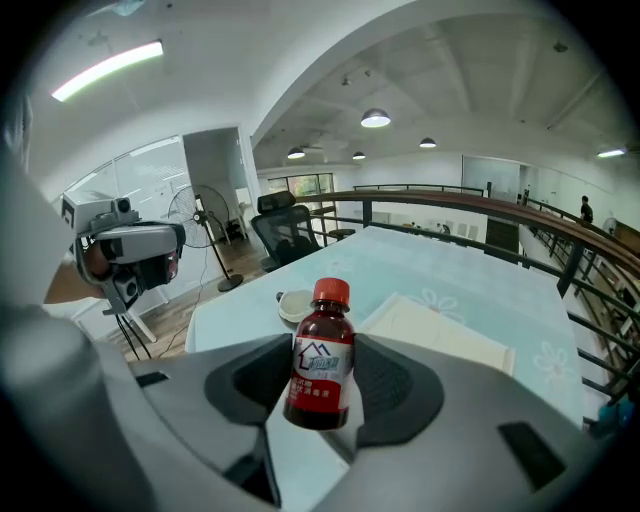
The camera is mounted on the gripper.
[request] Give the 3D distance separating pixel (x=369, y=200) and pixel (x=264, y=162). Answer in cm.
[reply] 471.0
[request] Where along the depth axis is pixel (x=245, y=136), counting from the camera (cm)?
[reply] 187.6
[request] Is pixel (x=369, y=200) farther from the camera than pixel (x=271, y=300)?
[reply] yes
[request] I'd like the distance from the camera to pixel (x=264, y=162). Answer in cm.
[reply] 419.0
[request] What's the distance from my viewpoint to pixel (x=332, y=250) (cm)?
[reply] 70.2
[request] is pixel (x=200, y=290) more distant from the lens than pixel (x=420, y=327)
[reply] yes
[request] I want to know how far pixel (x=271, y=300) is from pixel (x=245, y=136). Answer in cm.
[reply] 276.7
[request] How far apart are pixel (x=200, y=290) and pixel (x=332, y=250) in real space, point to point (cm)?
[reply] 247.9
